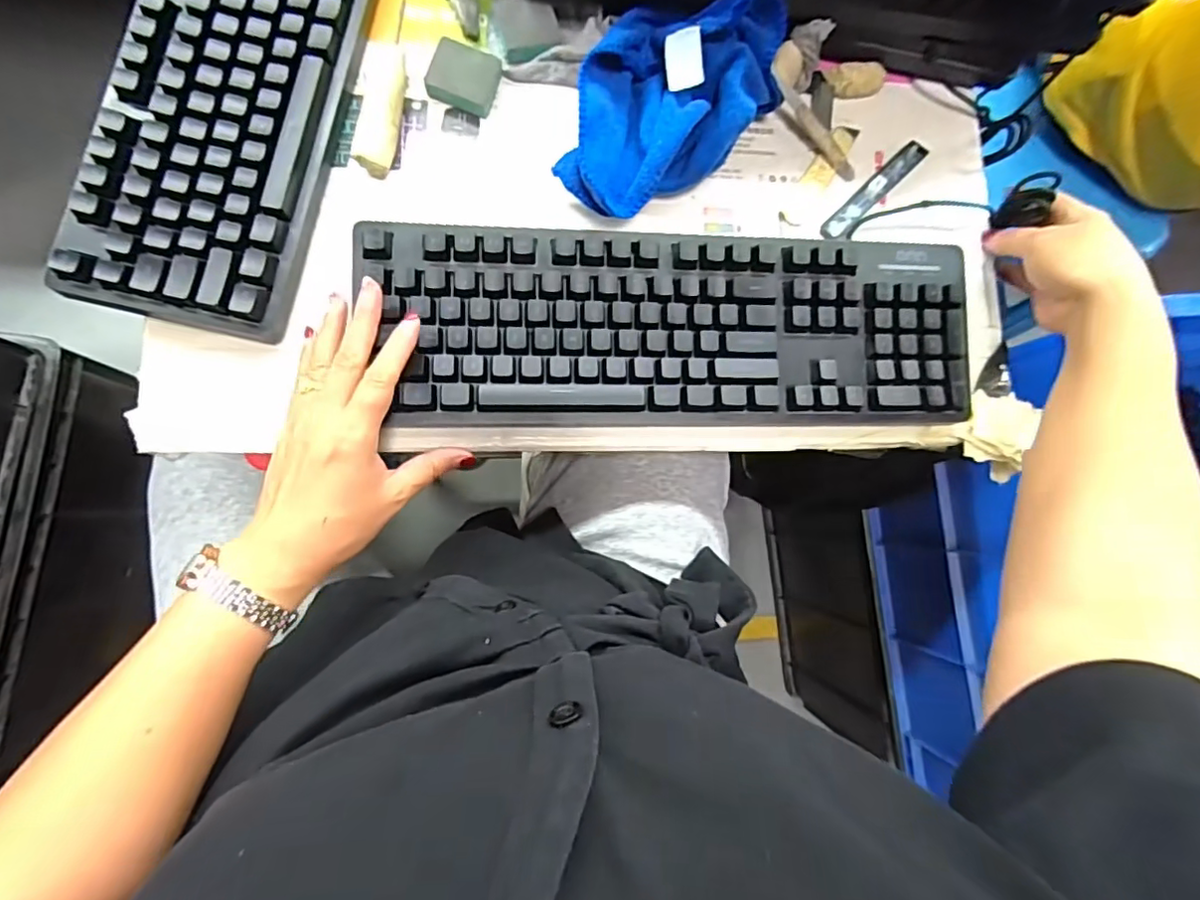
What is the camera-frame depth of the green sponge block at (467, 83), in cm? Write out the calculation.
Edge pixels: (428, 65), (497, 91)
True span across the line of sight ~ 5.4 cm
Apparent span = sqrt((497 - 428)**2 + (91 - 65)**2) = 74 px
Focal length ~ 570 px
Depth = focal length * true span / apparent span = 570 * 5.4 / 74 = 41.6 cm
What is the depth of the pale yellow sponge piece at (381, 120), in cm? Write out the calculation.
Edge pixels: (397, 45), (373, 177)
True span across the line of sight ~ 9.5 cm
Apparent span = sqrt((397 - 373)**2 + (177 - 45)**2) = 134 px
Depth = focal length * true span / apparent span = 570 * 9.5 / 134 = 40.4 cm
